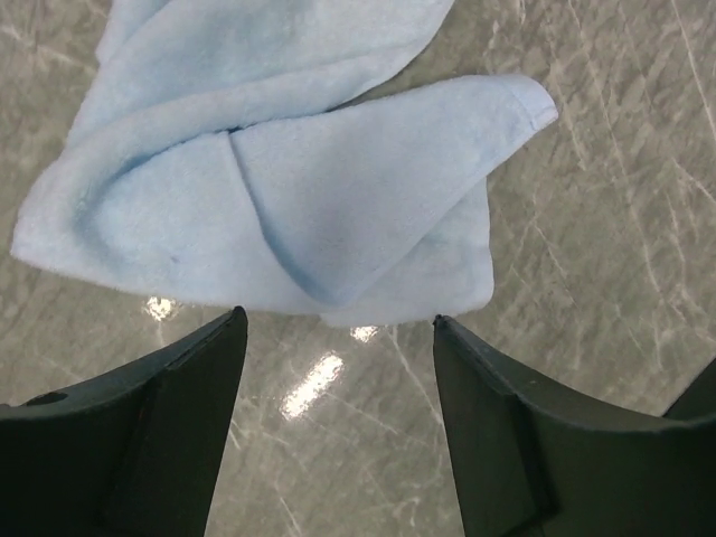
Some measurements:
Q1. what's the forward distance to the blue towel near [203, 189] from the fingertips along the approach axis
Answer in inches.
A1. Estimated 4 in.

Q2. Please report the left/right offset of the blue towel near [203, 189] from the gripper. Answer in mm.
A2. It's 78 mm left.

